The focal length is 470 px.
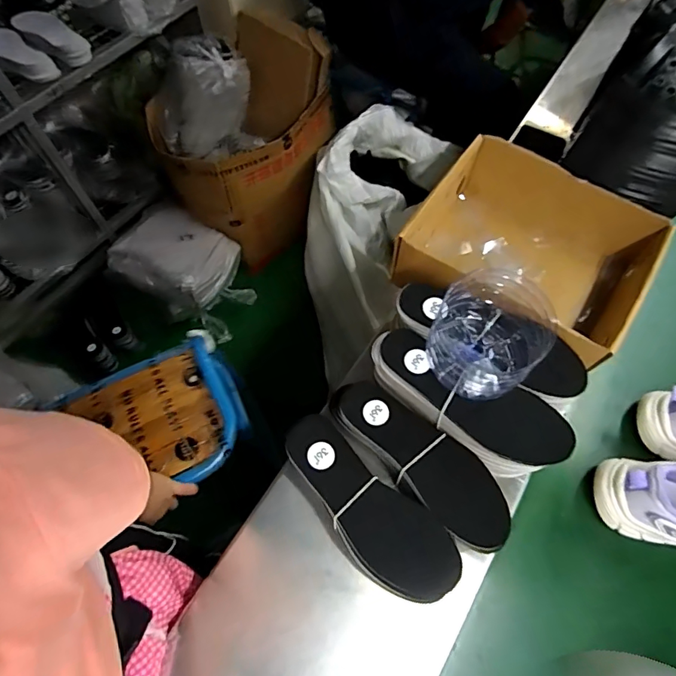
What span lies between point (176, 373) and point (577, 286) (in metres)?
0.61

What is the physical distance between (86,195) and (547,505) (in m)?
1.33

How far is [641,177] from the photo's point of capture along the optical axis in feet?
1.88

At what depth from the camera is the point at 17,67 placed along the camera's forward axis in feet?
3.27

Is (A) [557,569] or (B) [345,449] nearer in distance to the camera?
(B) [345,449]

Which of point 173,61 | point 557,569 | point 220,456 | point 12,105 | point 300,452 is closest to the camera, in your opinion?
point 300,452

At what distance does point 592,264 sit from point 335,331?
0.61 meters

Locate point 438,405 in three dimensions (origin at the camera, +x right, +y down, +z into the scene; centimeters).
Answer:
(10.3, 6.9, 47.9)

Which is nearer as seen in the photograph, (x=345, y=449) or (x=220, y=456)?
(x=345, y=449)

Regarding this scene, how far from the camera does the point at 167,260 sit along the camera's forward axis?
4.057ft

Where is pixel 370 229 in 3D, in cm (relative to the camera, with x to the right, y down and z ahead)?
(8.4, -28.0, 120.5)

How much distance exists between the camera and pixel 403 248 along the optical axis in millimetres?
558

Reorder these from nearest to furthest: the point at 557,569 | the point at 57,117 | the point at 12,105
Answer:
the point at 557,569, the point at 12,105, the point at 57,117

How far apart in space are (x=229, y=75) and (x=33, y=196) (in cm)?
57.0

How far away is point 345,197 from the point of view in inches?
45.55

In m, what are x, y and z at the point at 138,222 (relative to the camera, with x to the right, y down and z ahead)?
(-0.581, -0.339, 1.369)

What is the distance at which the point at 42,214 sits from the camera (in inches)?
47.10

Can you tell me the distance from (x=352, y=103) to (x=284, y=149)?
0.65m

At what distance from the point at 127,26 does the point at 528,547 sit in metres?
1.32

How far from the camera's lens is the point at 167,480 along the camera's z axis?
62.7 cm

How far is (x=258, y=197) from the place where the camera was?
4.060 feet

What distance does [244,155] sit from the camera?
1.15 meters

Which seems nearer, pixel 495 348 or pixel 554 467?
pixel 495 348
